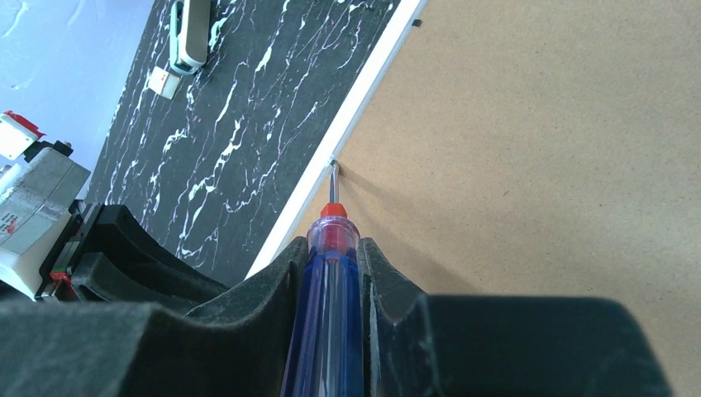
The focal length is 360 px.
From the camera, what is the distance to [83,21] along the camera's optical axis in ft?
1.810

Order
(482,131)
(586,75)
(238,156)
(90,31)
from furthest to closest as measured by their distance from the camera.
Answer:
1. (90,31)
2. (238,156)
3. (482,131)
4. (586,75)

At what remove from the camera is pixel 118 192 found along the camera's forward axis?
1.768ft

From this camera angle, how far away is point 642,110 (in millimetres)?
147

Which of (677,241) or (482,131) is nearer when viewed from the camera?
(677,241)

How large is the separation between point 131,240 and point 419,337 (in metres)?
0.254

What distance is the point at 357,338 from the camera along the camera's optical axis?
107 mm

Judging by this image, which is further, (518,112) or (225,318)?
(518,112)

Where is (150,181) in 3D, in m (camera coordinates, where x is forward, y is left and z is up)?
(0.470, 0.264, 0.027)

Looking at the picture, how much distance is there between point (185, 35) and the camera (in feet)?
1.344

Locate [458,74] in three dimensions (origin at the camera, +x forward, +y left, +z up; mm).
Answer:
(204, -61, 73)

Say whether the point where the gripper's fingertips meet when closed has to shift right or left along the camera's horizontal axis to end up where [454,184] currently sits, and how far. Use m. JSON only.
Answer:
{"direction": "right", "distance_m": 0.063}

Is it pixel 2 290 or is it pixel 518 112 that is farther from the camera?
pixel 2 290

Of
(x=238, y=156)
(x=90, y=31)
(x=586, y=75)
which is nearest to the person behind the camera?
(x=586, y=75)

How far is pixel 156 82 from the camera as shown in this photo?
0.472 meters

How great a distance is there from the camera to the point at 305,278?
0.422 ft

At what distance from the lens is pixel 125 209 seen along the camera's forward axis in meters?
0.245

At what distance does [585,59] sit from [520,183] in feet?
0.208

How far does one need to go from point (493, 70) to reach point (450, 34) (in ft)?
0.130

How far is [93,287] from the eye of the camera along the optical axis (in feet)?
0.652

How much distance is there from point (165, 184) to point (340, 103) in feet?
0.928

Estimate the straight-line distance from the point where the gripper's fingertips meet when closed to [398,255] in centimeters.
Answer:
7.0

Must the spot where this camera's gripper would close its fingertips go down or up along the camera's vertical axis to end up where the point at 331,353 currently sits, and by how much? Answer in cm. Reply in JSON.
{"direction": "down", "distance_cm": 2.5}

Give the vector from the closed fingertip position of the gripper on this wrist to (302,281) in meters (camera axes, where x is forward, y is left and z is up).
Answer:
(-0.029, 0.009, -0.009)

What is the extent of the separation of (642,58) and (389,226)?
14.1cm

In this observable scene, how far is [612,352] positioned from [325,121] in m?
0.263

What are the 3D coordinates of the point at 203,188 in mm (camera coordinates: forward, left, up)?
(379, 156, 15)
